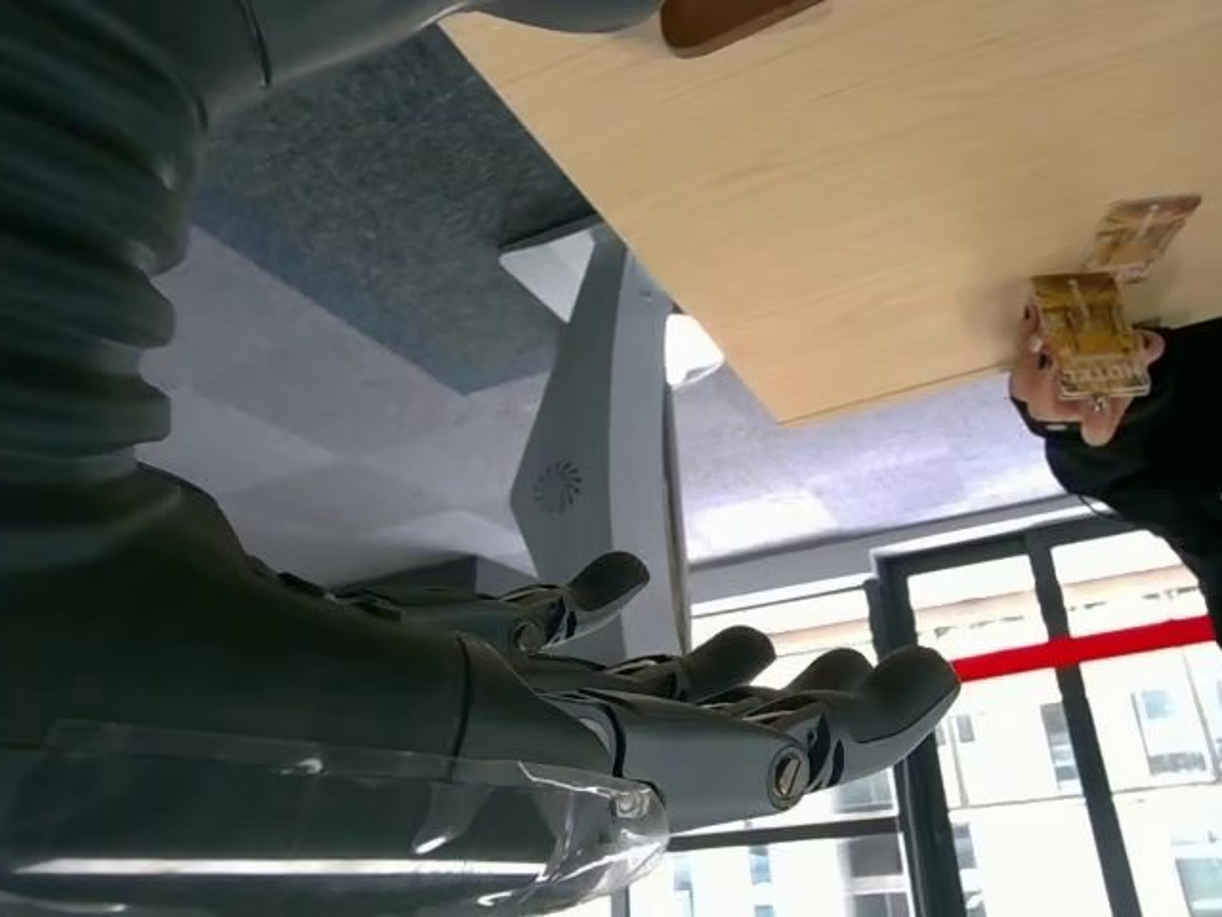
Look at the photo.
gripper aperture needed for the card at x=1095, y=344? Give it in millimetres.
51 millimetres
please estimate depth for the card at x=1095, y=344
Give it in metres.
0.508 metres
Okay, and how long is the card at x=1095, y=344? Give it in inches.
3.2 inches
